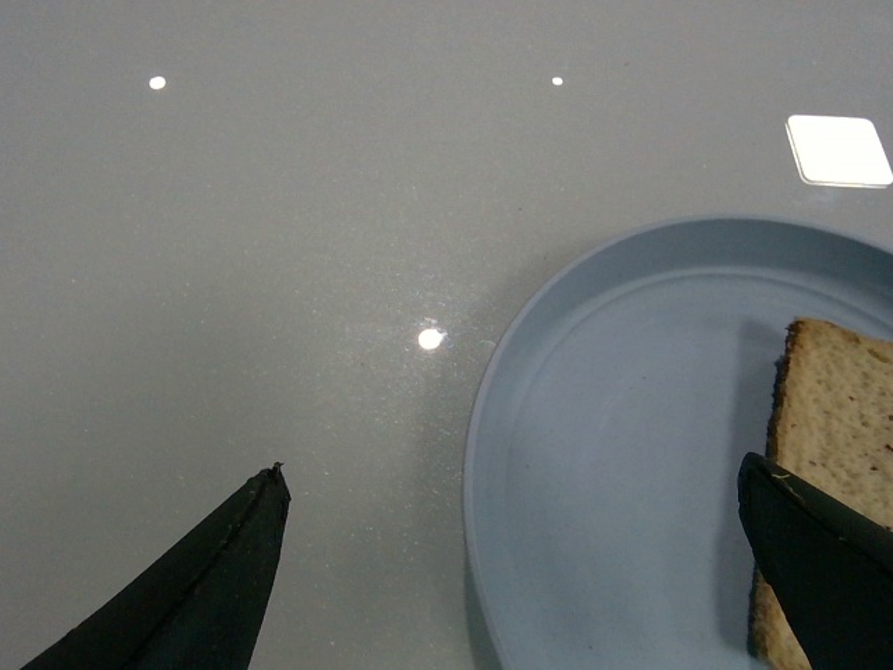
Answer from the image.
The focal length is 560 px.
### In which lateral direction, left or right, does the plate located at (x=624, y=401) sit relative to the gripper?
right

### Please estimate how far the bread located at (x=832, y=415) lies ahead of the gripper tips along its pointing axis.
5.7cm

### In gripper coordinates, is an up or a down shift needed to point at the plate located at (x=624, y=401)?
down

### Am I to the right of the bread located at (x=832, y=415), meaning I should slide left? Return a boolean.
false

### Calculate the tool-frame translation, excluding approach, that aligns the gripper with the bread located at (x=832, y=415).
10.9cm right; 3.4cm down

